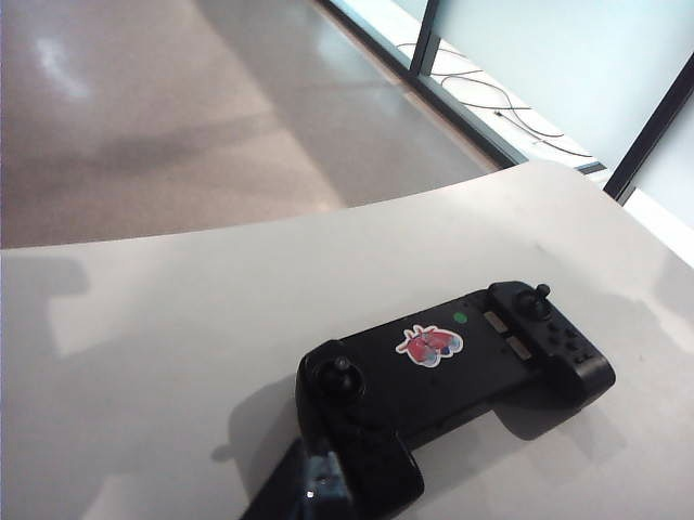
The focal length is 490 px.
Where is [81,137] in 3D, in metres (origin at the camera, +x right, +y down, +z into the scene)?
(-0.858, -0.389, 1.548)

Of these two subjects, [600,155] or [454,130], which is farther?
[454,130]

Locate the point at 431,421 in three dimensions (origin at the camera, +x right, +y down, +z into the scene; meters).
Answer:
(0.047, 0.101, 0.309)

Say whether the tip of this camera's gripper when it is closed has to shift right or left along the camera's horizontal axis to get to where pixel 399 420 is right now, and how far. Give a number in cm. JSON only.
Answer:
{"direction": "right", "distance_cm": 3.5}

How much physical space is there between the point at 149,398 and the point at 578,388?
28.8cm

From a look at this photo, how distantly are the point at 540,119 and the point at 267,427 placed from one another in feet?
7.044

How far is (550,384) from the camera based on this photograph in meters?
0.358

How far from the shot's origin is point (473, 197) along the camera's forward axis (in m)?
0.544

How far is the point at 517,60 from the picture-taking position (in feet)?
5.762

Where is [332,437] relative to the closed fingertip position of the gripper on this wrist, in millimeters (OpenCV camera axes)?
(-4, 62, 186)

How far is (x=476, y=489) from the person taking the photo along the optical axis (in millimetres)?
315

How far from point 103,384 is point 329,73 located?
2106mm

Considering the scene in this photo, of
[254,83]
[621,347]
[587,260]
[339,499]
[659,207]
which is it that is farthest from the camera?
[254,83]

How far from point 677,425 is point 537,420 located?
0.120 meters

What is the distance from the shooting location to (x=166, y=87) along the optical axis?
185.6 cm

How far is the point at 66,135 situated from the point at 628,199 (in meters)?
1.724

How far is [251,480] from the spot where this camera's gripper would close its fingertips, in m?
0.222

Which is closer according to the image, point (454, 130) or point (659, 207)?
point (659, 207)

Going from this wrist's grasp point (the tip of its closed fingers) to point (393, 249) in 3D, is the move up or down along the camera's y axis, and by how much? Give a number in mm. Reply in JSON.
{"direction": "up", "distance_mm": 49}

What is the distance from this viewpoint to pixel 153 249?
39.8cm

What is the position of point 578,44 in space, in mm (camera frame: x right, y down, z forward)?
(689, -672, 1534)

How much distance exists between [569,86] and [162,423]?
5.459 feet

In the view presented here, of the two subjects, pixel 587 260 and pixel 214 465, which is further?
pixel 587 260

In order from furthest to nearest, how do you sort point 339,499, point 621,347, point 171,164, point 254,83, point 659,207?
point 254,83
point 171,164
point 659,207
point 621,347
point 339,499

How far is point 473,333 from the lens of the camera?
1.208ft

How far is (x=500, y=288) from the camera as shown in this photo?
395 mm

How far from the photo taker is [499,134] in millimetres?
1985
